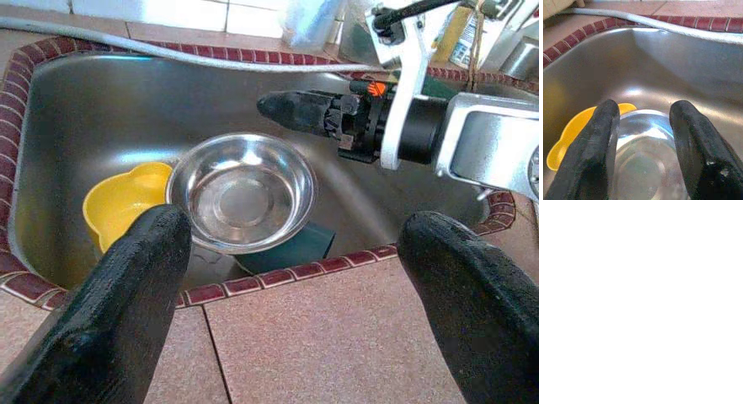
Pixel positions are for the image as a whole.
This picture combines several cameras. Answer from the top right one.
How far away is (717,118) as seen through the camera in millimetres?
274

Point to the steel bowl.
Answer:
[647,153]

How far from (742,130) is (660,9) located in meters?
0.23

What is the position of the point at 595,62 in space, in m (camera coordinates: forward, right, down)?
(0.277, -0.080, -0.064)

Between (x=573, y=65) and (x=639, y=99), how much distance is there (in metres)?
0.13

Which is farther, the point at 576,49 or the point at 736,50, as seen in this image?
the point at 576,49

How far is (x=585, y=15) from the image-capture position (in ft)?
0.99

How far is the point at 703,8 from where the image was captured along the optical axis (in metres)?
0.24

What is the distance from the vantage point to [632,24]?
255 mm

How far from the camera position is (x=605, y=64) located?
0.29 metres

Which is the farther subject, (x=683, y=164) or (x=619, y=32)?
(x=619, y=32)

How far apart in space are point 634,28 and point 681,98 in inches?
5.58

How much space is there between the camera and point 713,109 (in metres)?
0.28

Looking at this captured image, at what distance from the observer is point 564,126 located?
10.39 inches

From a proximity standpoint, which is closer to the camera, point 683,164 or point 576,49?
point 683,164

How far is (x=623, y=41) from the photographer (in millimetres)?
269

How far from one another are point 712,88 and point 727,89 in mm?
20

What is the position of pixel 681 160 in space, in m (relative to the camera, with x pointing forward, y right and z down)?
(0.082, 0.018, 0.029)
